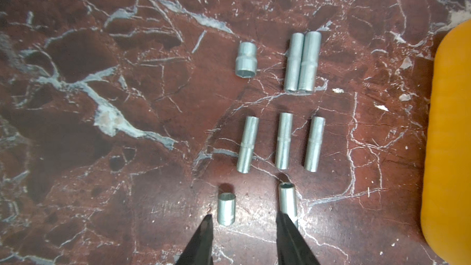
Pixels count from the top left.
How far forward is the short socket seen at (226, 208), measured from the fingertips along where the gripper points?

I'd say 1.4in.

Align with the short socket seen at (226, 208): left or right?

I'd say left.

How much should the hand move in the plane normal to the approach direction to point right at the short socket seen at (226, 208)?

The gripper should go 0.6in left and 1.4in down.

